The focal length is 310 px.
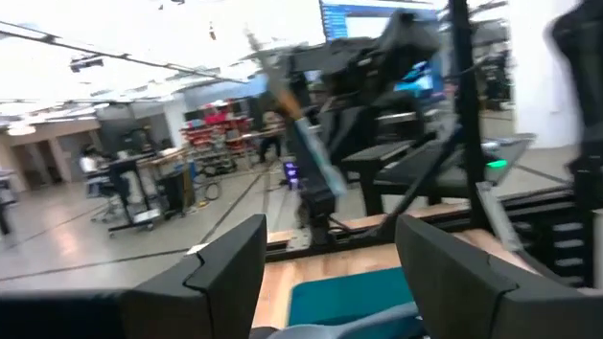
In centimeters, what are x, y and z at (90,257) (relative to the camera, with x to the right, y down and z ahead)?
(-235.4, 98.0, 343.6)

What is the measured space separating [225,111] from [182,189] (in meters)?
1.639

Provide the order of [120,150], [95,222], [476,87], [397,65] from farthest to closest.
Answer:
[95,222] → [120,150] → [476,87] → [397,65]

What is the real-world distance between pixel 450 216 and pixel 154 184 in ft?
14.544

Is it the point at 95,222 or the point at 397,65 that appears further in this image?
the point at 95,222

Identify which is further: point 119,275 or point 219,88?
point 219,88

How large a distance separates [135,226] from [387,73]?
453.4 cm

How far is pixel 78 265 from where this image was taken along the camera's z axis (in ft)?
10.697

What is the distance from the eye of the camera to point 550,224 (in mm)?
665

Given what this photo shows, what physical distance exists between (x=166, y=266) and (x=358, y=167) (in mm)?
2512

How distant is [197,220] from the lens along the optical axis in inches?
157.58

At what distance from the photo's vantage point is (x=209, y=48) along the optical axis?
16.735ft

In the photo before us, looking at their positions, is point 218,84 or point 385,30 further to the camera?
point 218,84

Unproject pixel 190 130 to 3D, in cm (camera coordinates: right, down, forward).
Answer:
(-194.3, -67.8, 544.1)

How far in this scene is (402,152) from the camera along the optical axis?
1090 mm

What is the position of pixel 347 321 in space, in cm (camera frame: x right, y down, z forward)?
(7.4, 24.4, 49.2)

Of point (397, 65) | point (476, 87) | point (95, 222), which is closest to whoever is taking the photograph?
point (397, 65)

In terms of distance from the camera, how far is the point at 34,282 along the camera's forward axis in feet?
10.075

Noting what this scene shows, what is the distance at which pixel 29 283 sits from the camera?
303.2 cm

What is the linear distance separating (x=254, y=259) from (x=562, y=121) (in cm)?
482.5

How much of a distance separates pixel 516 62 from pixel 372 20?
141.01 inches

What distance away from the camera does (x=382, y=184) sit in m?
0.998

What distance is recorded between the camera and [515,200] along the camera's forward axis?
0.742m
